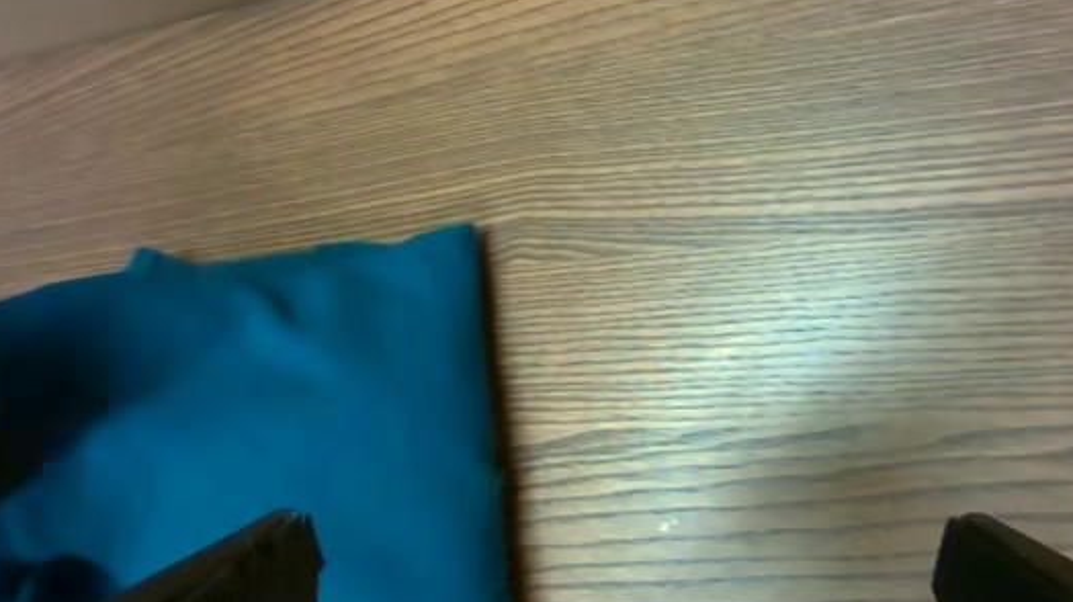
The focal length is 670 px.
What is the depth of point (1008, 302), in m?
0.259
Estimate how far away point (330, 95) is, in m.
0.372
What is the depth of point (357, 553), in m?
0.296
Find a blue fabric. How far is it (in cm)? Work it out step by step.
Location: (238, 390)
Endpoints: (46, 451), (494, 451)
Size in the image = 494 - 46 = 448 px
Real size ≈ 21.6 cm
Depth = focal length · real size / size in the image = 670 · 21.6 / 448 = 32.3 cm
